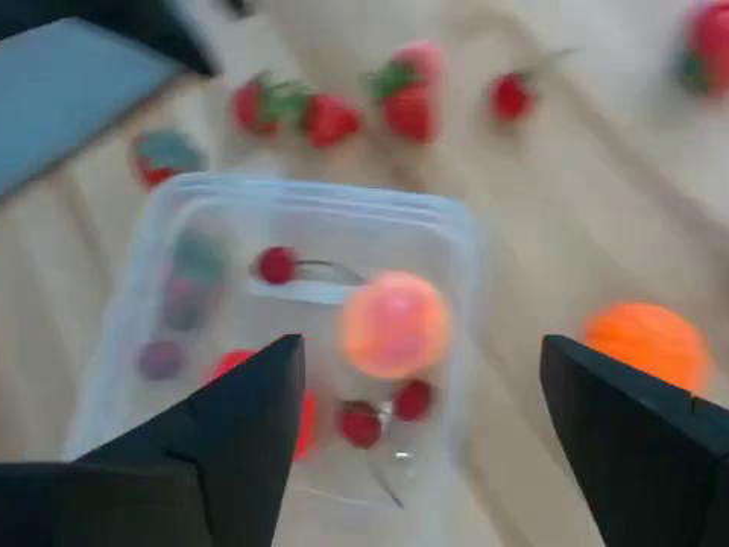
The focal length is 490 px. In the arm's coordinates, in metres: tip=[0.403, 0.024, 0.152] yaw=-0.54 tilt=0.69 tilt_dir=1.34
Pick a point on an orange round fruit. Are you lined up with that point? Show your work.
Orange round fruit: at (640, 333)
Spot straight below the gripper: (483, 392)
Gap right in the image ≈ 0.071 m
Gap up in the image ≈ 0.023 m
Image right, in the arm's axes = (cos(yaw), sin(yaw)) = (cos(-0.54), sin(-0.54)) = (0.858, -0.514)
Image up, in the arm's axes = (-sin(yaw), cos(yaw)) = (0.514, 0.858)
Move = gap right × image right + gap up × image up = 0.071 × (0.858, -0.514) + 0.023 × (0.514, 0.858) = (0.073, -0.017) m
Target = tip + move = (0.403, 0.024) + (0.073, -0.017) = (0.476, 0.007) m
Length of the move = √(0.073² + (-0.017)²) = 0.075 m
Lined up (within 0.02 m)? 0.075 ≥ 0.02, so no
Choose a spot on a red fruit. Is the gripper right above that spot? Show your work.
Red fruit: at (359, 424)
Spot straight below the gripper: (483, 392)
Gap right in the image ≈ -0.060 m
Gap up in the image ≈ -0.016 m
Image right, in the arm's axes = (cos(yaw), sin(yaw)) = (cos(-0.54), sin(-0.54)) = (0.858, -0.514)
Image up, in the arm's axes = (-sin(yaw), cos(yaw)) = (0.514, 0.858)
Move = gap right × image right + gap up × image up = -0.060 × (0.858, -0.514) + (-0.016) × (0.514, 0.858) = (-0.060, 0.017) m
Target = tip + move = (0.403, 0.024) + (-0.060, 0.017) = (0.343, 0.041) m
Length of the move = √((-0.060)² + 0.017²) = 0.062 m
Lined up (within 0.02 m)? 0.062 ≥ 0.02, so no
